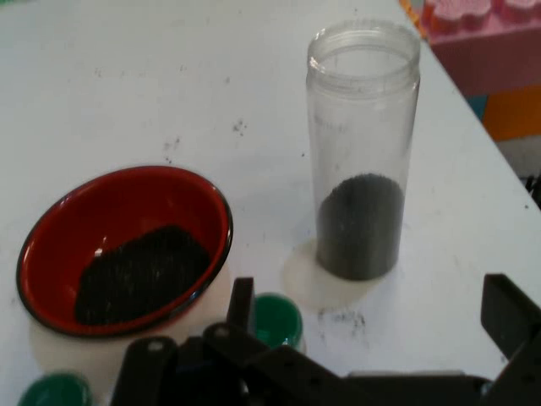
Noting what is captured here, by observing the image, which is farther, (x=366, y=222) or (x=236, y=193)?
(x=236, y=193)

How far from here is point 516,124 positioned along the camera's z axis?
1266mm

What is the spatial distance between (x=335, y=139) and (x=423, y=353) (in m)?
0.161

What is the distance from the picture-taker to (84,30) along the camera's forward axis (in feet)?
2.401

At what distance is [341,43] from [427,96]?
274 millimetres

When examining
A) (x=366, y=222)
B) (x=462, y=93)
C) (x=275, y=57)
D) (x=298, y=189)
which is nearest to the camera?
(x=366, y=222)

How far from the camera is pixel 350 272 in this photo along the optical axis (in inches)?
15.29

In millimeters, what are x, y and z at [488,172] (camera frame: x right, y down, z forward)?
(192, -27, 454)

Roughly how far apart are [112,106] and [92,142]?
6.4 cm

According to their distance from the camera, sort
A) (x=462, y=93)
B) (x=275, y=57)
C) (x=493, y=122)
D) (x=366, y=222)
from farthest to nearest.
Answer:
(x=493, y=122)
(x=462, y=93)
(x=275, y=57)
(x=366, y=222)

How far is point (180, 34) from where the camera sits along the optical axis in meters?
0.693

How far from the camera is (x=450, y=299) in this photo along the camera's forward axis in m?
0.373

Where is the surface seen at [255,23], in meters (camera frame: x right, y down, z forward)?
(-0.019, -0.242, 0.689)

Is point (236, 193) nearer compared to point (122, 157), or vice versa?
point (236, 193)

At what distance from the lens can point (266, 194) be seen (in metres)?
0.470

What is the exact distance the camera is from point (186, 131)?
0.549 m

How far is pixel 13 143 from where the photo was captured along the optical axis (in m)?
0.569

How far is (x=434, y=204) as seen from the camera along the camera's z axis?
43.7 cm

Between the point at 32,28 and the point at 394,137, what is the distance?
65.8 centimetres

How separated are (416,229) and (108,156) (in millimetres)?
318

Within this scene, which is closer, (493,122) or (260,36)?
(260,36)

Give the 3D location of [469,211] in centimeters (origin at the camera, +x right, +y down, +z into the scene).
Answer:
(16.6, 0.6, 42.7)

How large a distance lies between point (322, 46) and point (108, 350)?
0.863 ft
